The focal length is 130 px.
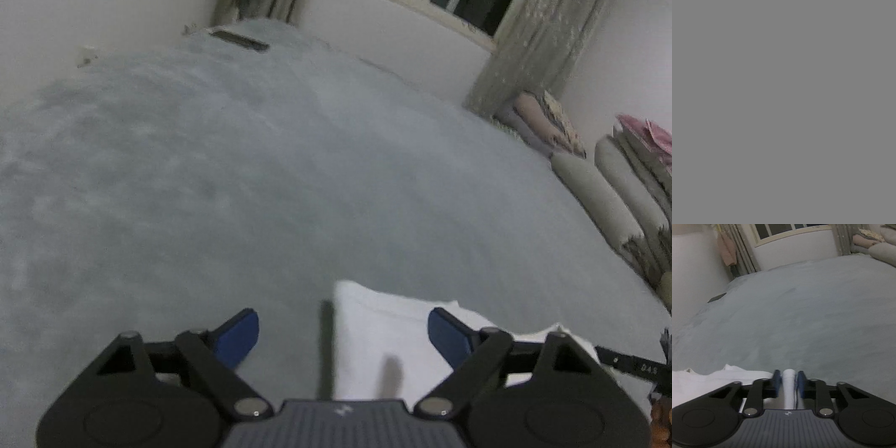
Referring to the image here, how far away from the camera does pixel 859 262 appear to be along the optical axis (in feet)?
1.99

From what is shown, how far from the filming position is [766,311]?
357 mm

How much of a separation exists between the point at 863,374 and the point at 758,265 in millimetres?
2470

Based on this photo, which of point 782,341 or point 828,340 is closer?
point 828,340

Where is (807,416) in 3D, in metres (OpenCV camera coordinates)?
(0.011, 0.039, 0.052)

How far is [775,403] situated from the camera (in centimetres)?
12.2

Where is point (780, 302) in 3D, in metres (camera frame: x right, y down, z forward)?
(-0.010, -0.100, 0.375)

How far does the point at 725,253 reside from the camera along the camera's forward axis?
5.458 feet

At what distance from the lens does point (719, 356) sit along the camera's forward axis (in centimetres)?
25.8

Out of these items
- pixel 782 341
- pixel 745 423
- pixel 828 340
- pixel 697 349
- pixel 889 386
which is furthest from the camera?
pixel 697 349

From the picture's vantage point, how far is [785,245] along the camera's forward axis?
6.146 feet

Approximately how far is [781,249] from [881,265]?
6.319 feet

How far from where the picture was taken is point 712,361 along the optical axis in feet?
0.83

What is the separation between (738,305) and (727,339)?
249 millimetres

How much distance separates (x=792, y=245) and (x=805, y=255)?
0.982 ft

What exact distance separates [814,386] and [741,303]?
0.49m

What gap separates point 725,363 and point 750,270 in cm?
230.4

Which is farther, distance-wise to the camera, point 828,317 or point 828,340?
point 828,317

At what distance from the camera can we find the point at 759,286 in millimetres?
652

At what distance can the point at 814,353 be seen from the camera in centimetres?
18.6

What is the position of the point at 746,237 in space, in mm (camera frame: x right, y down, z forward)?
(-709, -1817, 1756)

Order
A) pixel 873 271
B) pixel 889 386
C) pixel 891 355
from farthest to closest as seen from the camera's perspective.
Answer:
pixel 873 271
pixel 891 355
pixel 889 386

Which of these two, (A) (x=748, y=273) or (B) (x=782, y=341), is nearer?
(B) (x=782, y=341)
